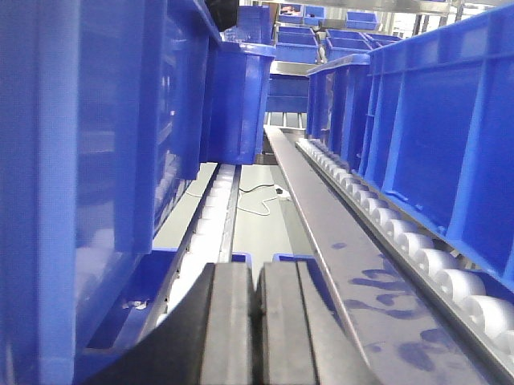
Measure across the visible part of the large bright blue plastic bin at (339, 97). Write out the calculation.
Real size ≈ 15.3 cm
Endpoints: (339, 59), (340, 156)
Size in the image = √((340 - 339)² + (156 - 59)²) = 97 px
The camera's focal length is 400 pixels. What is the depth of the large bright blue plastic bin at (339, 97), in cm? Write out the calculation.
Depth = focal length · real size / size in the image = 400 · 15.3 / 97 = 63.1 cm
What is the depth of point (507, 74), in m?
0.254
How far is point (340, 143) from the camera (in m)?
0.651
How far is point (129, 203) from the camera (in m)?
0.219
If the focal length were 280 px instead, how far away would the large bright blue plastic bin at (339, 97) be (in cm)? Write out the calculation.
Depth = focal length · real size / size in the image = 280 · 15.3 / 97 = 44.2 cm
